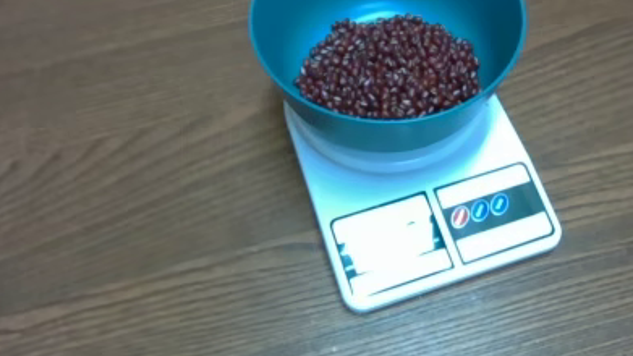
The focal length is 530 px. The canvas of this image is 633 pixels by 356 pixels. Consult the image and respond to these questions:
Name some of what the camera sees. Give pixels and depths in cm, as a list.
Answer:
- scale [429,228]: 34.0 cm

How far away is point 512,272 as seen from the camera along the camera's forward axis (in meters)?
0.337

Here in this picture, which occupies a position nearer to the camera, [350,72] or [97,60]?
[350,72]

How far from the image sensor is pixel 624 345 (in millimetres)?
304

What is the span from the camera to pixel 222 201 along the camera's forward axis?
0.390 meters

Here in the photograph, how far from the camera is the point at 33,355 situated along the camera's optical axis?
13.82 inches

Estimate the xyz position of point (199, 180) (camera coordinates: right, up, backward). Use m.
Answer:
(-0.083, -0.003, -0.401)

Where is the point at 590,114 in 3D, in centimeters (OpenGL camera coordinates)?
(21.4, 5.1, -39.0)

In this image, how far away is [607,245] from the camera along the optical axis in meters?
0.337

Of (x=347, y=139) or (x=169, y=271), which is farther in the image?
(x=169, y=271)

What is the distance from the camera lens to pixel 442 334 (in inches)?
12.72

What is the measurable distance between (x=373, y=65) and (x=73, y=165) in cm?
23.5

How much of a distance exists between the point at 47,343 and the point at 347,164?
22.4 centimetres

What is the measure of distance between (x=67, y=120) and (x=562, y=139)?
38.4cm

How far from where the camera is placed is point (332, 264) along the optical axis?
339 millimetres

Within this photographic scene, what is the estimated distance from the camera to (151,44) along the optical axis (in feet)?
1.553

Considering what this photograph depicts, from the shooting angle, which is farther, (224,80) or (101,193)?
(224,80)

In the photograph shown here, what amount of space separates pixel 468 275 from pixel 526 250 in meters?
0.043
